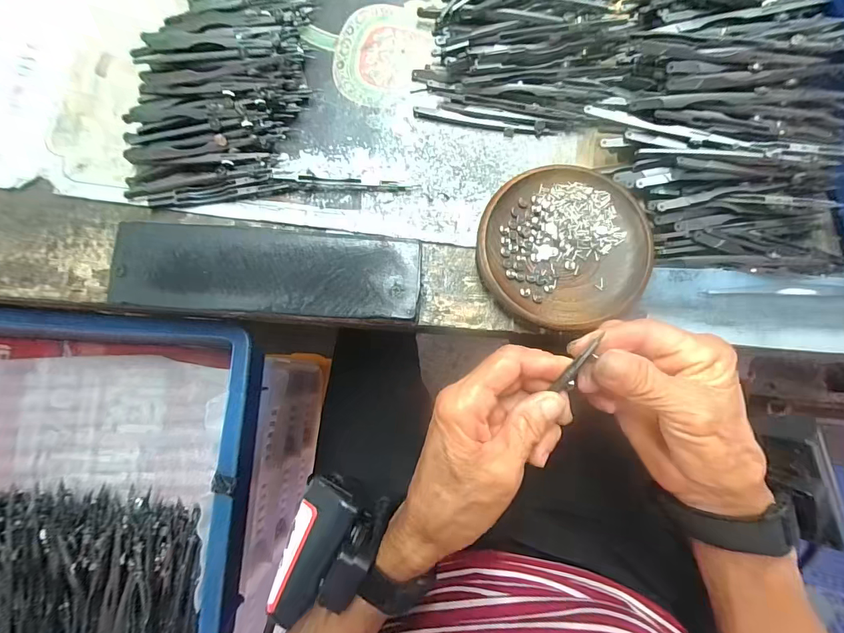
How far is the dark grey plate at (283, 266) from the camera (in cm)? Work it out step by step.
Edge pixels: (111, 264), (420, 278)
Physical size ≈ 21.5 cm
Size in the image = √((420 - 111)² + (278 - 264)²) = 309 px
Focal length ≈ 400 px
Depth = focal length · physical size / size in the image = 400 · 21.5 / 309 = 27.8 cm
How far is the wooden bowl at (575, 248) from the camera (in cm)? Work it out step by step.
Edge pixels: (476, 248), (654, 248)
Physical size ≈ 12.4 cm
Size in the image = 654 - 476 = 178 px
Depth = focal length · physical size / size in the image = 400 · 12.4 / 178 = 27.9 cm
